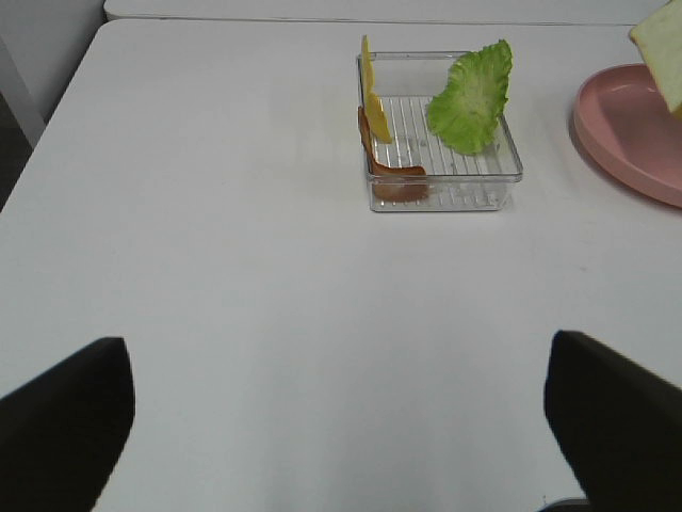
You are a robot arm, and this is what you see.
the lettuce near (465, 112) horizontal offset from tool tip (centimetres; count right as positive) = 13
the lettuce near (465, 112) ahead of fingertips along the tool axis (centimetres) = 42
